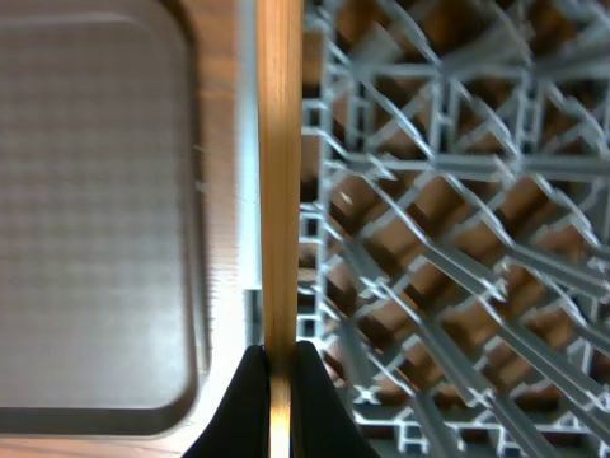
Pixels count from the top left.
Check whether the distance from the camera to the grey dishwasher rack near (x=475, y=191) is below 60 centimetres. Yes or no? yes
For the log: distance between the wooden chopstick near (x=278, y=152) and the grey dishwasher rack near (x=475, y=191)? approx. 22.6 centimetres
When you look at this photo, can you tell me which of the two, the wooden chopstick near (x=278, y=152) or the point at (x=449, y=402), is positioned farther away from the camera that took it? the point at (x=449, y=402)
